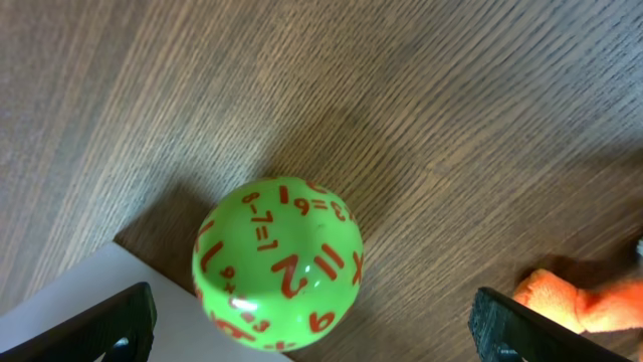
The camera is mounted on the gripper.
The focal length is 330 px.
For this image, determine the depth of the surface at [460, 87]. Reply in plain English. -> The camera sees the surface at [460, 87] at a depth of 13.2cm.
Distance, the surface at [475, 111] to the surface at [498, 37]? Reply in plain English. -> The surface at [475, 111] and the surface at [498, 37] are 2.8cm apart.
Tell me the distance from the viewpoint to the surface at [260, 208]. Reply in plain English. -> Seen from the camera, the surface at [260, 208] lies at a depth of 10.7cm.
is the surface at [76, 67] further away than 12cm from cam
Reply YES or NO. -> YES
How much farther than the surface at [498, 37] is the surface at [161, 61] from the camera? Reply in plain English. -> The camera's distance to the surface at [161, 61] is greater than its distance to the surface at [498, 37] by 2.1cm.
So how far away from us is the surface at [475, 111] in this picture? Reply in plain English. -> The distance between the lens and the surface at [475, 111] is 13.4cm.
